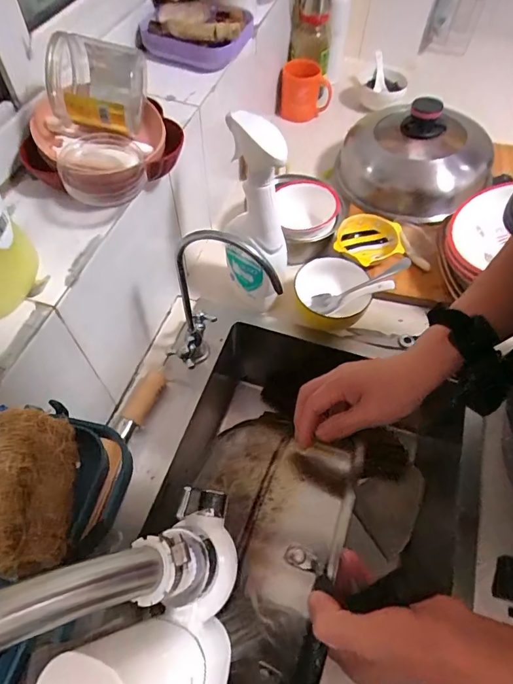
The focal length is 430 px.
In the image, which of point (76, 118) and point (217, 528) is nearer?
point (217, 528)

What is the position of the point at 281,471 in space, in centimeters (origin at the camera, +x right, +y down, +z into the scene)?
(2.4, 12.7, 41.9)

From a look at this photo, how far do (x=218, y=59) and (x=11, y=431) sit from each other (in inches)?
25.16

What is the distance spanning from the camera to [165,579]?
227 mm

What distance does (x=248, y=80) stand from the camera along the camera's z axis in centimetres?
81.3

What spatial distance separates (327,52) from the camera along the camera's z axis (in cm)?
101.1

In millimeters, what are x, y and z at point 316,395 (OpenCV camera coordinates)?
(58, 52, 417)

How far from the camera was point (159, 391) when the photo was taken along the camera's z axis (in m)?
0.588

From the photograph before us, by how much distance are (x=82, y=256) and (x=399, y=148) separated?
0.687m

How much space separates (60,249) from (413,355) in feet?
1.195

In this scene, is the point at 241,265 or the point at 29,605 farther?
the point at 241,265

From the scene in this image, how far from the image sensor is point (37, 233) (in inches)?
17.61

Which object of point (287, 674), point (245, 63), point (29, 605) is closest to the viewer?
point (29, 605)

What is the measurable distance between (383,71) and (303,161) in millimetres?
304

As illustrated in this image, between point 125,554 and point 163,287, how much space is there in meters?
0.518

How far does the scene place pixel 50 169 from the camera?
18.43 inches

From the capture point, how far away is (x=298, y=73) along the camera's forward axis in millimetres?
977

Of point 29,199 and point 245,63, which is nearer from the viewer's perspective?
point 29,199

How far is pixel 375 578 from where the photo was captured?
65.9 cm

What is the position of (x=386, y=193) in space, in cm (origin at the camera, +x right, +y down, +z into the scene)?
(24.6, -28.1, 81.4)

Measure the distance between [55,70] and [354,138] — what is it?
56.8 centimetres

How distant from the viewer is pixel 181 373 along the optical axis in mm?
634

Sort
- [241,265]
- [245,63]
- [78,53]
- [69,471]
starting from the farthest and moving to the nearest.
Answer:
[245,63]
[241,265]
[78,53]
[69,471]
